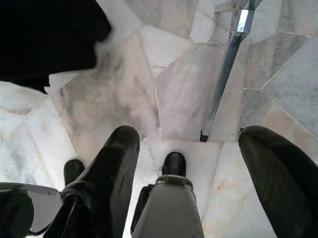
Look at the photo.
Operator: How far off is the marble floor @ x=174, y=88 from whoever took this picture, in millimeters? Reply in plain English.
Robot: The z-distance from the camera to the marble floor @ x=174, y=88 is 654 millimeters.
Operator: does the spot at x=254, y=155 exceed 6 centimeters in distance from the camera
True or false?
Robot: true
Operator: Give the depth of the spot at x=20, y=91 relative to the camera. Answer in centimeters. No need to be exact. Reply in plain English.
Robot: From the viewpoint of this photo, the spot at x=20, y=91 is 68 centimeters away.
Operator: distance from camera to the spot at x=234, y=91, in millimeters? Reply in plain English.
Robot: Seen from the camera, the spot at x=234, y=91 lies at a depth of 640 millimeters.
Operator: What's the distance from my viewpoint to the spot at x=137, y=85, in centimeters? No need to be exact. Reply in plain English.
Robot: Looking through the camera, the spot at x=137, y=85 is about 66 centimeters away.
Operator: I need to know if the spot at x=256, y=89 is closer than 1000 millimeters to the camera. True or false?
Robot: true
